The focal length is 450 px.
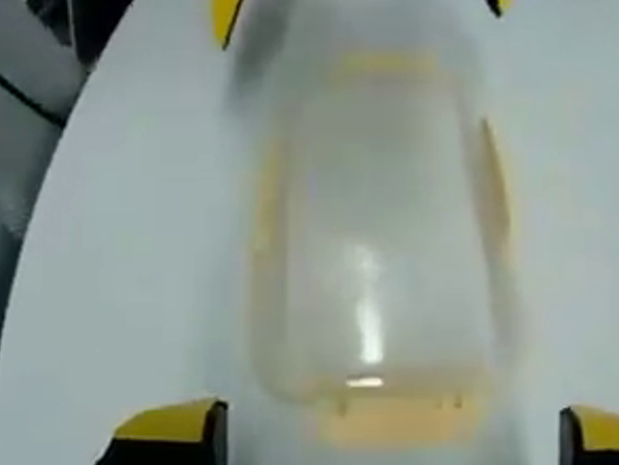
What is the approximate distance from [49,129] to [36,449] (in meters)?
0.194

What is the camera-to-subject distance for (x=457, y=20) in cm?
27.6

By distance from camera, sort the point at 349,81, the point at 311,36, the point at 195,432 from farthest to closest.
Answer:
the point at 311,36 → the point at 349,81 → the point at 195,432

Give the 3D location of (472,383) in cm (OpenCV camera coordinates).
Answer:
(6.2, 6.1, 16.1)

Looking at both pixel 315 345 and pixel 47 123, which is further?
pixel 47 123

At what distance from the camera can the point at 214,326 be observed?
7.18 inches

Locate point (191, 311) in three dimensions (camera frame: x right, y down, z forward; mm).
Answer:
(-51, 34, 186)

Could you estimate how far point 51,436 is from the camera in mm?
162

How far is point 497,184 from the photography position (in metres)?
0.205

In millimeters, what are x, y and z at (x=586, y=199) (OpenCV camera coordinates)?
(141, -16, 199)

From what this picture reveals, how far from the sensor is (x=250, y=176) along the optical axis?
218mm

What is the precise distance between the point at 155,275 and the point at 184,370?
0.153ft

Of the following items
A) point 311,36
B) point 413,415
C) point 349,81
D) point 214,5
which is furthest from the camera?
point 311,36

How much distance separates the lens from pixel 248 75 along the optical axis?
0.839ft

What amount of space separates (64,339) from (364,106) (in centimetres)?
19.5

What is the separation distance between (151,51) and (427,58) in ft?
0.610

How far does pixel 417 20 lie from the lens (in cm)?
27.6

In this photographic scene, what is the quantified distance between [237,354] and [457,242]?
0.107 metres

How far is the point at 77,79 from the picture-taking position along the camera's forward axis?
0.272m

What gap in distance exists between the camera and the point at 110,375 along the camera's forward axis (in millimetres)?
174

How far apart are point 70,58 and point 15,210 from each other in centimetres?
11.2

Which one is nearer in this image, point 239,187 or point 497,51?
point 239,187

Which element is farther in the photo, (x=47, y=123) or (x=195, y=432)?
(x=47, y=123)
